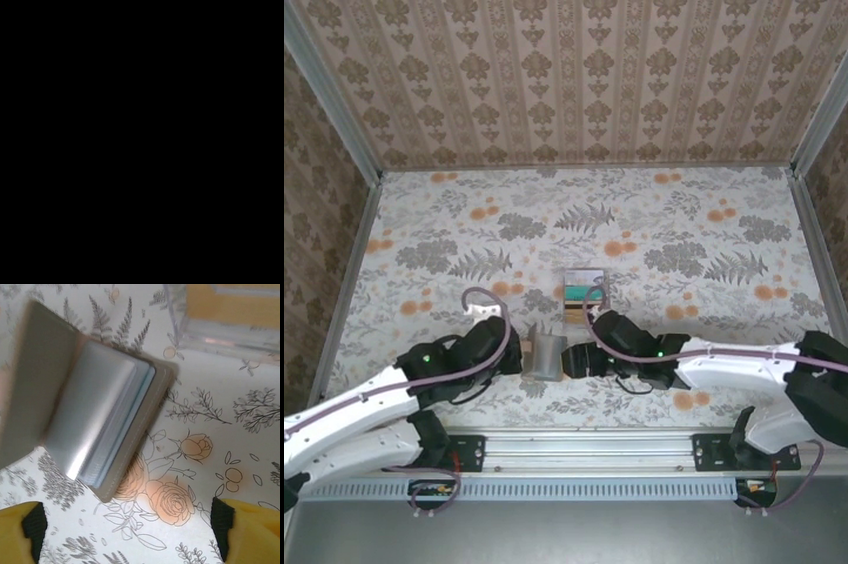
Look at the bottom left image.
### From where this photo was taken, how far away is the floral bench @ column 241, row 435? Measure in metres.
0.131

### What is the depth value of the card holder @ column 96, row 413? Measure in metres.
0.160

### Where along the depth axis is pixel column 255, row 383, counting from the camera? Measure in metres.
0.130

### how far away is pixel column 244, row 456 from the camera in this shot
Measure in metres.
0.130

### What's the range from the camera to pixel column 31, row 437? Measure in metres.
0.164

